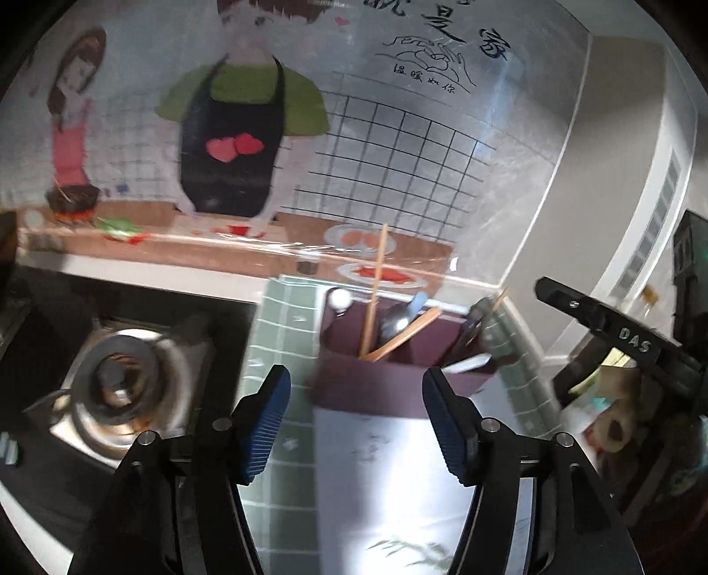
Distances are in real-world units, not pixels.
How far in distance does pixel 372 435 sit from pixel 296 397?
0.322ft

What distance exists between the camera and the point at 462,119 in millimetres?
318

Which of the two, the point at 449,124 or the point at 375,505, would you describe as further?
the point at 449,124

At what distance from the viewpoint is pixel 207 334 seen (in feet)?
1.011

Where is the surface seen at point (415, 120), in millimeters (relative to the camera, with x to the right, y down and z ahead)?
(86, -254, 321)

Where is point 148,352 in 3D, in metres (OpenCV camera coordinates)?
(-0.233, 0.060, 0.238)

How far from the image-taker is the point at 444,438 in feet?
0.270

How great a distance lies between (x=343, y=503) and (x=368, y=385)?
126mm

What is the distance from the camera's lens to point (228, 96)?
270mm

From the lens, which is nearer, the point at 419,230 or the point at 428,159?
the point at 428,159

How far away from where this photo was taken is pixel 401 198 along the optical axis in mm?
400

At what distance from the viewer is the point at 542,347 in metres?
0.387

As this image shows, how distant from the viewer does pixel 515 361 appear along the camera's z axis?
42.3 centimetres

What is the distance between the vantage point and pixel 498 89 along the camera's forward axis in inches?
11.04

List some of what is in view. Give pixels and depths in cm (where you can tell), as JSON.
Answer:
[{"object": "wooden chopstick", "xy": [376, 283], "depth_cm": 28.6}, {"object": "wooden spoon", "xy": [407, 332], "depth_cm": 28.2}, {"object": "green-tiled counter", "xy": [283, 319], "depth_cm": 38.7}, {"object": "gas burner", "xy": [120, 385]}, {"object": "dark maroon utensil holder", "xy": [354, 381], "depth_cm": 25.3}, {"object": "white mat", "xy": [390, 478], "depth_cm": 24.3}]

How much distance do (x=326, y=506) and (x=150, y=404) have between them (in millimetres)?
203

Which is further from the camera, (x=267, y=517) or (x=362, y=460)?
(x=362, y=460)

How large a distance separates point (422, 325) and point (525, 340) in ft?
0.901
